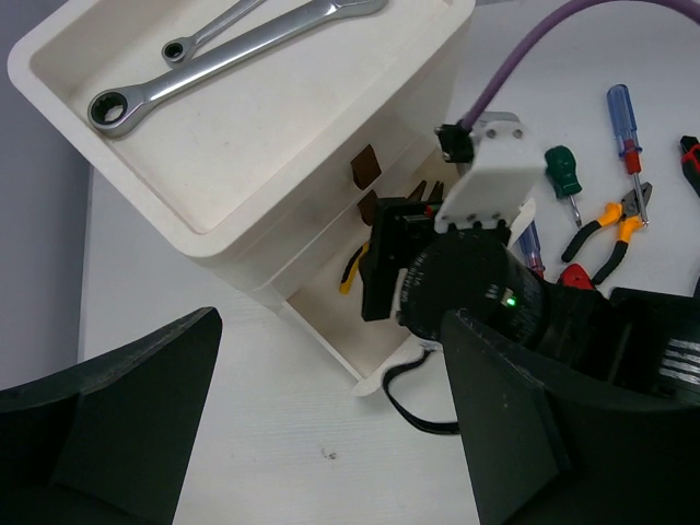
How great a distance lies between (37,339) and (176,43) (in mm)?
382

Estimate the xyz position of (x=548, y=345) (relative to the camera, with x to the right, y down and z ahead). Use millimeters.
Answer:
(91, 34, 190)

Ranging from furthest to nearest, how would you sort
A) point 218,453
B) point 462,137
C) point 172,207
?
point 218,453
point 172,207
point 462,137

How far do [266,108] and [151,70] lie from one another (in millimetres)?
95

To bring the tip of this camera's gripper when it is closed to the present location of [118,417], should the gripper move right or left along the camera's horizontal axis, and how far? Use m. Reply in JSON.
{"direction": "left", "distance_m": 0.040}

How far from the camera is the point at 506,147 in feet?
0.820

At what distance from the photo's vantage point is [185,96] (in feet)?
0.981

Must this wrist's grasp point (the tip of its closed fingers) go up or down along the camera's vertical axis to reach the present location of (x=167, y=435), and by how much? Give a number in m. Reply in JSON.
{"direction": "down", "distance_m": 0.026}

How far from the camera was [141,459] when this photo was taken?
0.312 feet

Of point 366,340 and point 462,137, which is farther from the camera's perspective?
point 366,340

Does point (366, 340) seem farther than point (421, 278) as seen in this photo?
Yes

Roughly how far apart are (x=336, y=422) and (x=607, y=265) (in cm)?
34.8

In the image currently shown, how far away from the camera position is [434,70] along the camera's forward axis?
0.310 m

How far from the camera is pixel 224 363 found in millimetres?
489

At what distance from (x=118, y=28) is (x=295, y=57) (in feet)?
0.420

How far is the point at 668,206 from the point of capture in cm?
49.3

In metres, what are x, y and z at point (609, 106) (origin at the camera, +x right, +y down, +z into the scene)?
(0.331, -0.204, 0.529)

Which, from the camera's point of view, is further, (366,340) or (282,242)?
(366,340)

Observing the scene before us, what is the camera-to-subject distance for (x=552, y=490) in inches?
2.80

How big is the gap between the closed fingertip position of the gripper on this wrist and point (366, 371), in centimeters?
33.9

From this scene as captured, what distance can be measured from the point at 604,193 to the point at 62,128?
0.542 metres

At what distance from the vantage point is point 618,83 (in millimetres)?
539

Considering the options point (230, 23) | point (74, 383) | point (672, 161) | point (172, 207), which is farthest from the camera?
point (672, 161)

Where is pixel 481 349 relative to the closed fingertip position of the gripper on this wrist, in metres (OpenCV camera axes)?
(0.040, 0.003, -0.043)

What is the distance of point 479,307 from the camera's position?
174mm

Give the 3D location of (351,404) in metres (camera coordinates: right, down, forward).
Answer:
(0.007, 0.147, 0.467)

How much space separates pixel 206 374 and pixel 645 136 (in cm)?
59.5
